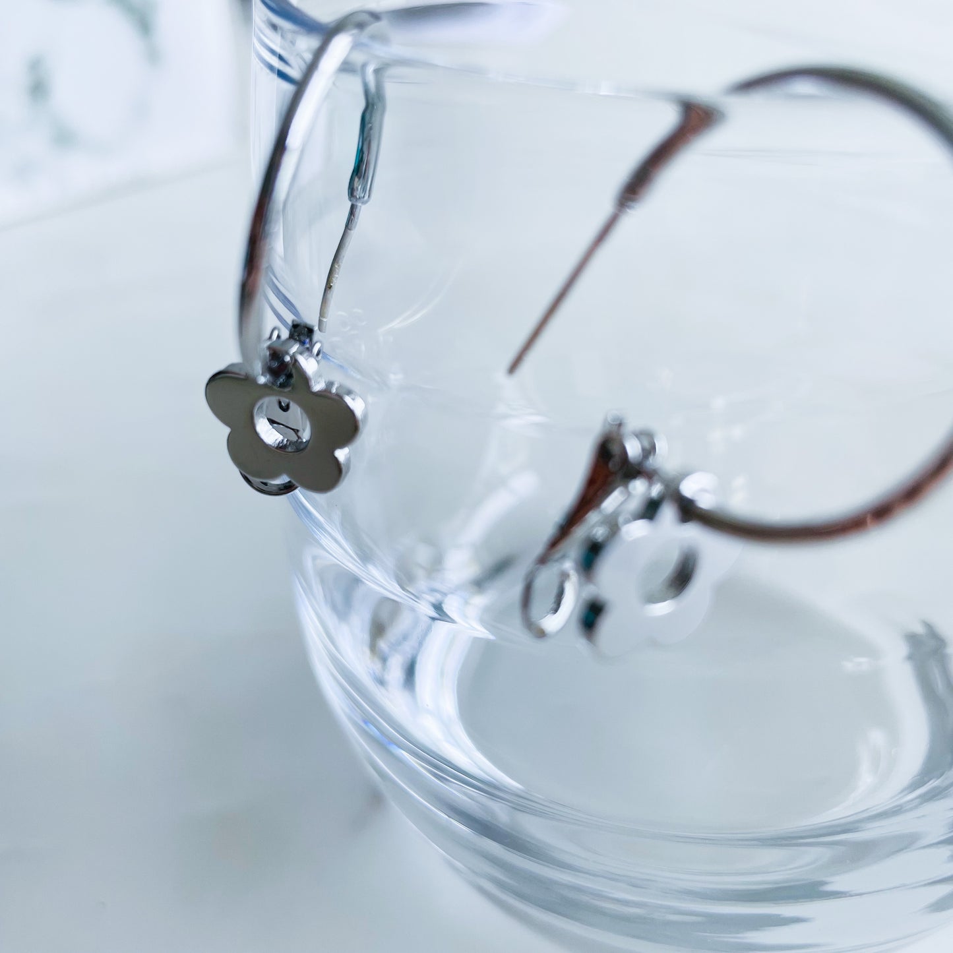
<question>Depth to the flower-shaped silver charm at 287,421, please. (Unit: cm) Digits only.</question>
<answer>11.6</answer>
<question>Which is farther from the spot the photo was taken from, pixel 538,721 or the silver jewelry at 289,366?</question>
<answer>pixel 538,721</answer>
<question>I want to know how far pixel 387,331 is from the camera. (Unit: cm) Digits only.</question>
<answer>12.8</answer>
<question>Under 7.6 centimeters from the camera, pixel 426,308? Yes or no?</question>
<answer>No</answer>
<question>Say whether pixel 903,694 is located less than 30 centimeters from the camera that shot this. Yes or no?</question>
<answer>Yes</answer>
<question>Report the point-to-point distance between the silver jewelry at 289,366 and the flower-shaped silver charm at 287,421. (Unit: cm) Digits only.</question>
<answer>0.5</answer>
